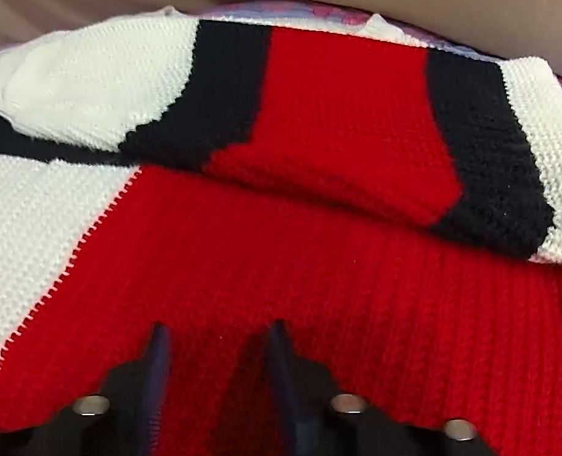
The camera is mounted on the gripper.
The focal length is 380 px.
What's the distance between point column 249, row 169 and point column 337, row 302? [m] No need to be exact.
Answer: My estimate is 0.07 m.
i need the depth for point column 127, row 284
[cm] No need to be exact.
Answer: Roughly 13 cm.
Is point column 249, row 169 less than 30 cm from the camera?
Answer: yes
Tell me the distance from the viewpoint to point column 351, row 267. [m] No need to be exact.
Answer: Roughly 0.13 m from the viewpoint.
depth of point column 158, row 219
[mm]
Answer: Roughly 148 mm from the viewpoint.
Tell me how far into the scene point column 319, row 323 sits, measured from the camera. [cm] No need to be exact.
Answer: Depth: 12 cm.
